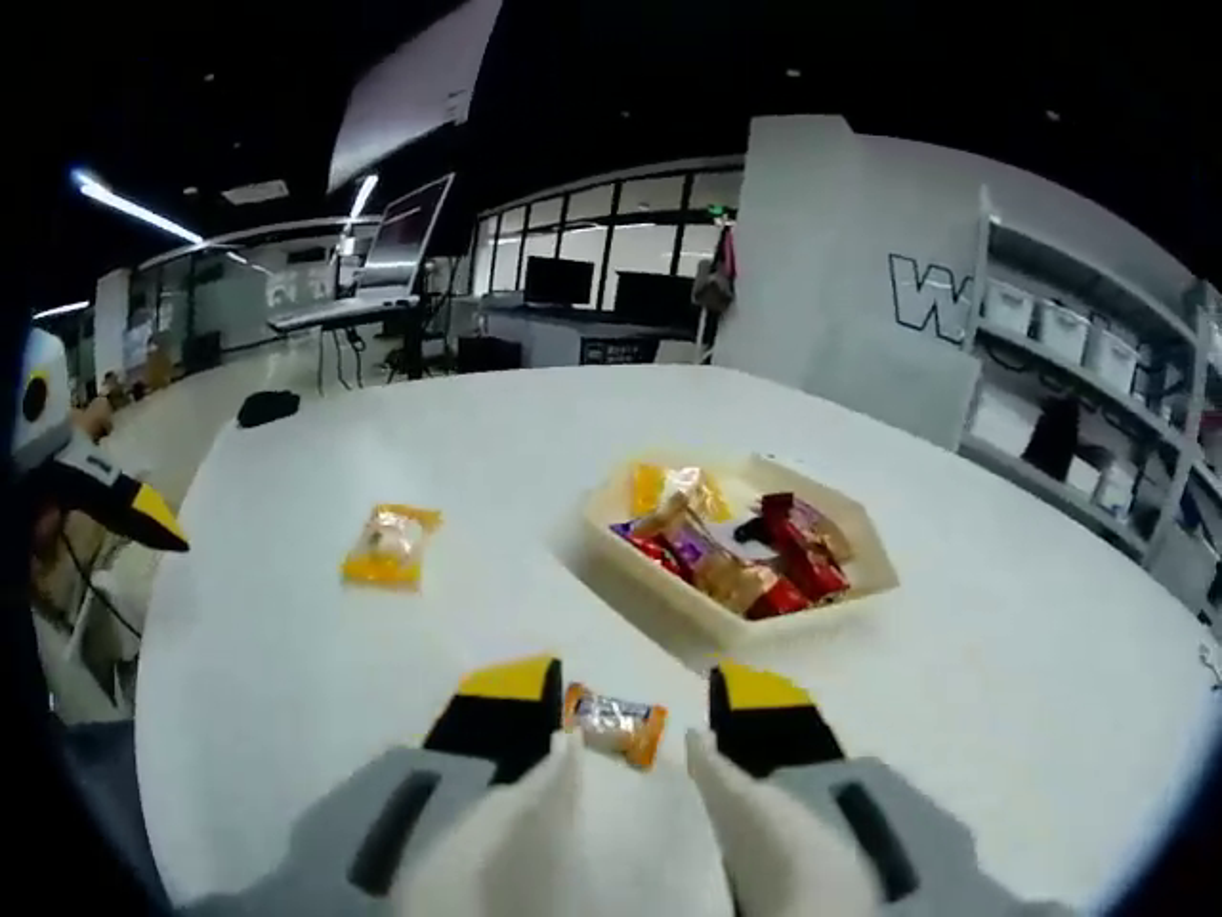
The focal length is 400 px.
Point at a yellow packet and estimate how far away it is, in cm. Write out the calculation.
Location: (652, 482)
Edges: (630, 490), (720, 493)
Size in pixels = sqrt((720 - 630)**2 + (493 - 490)**2) = 90 px
True size ~ 6.7 cm
Distance from the camera = focal length * true size / size in pixels = 400 * 6.7 / 90 = 29.8 cm
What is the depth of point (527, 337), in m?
2.33
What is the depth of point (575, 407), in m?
0.52
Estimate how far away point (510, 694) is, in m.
0.08
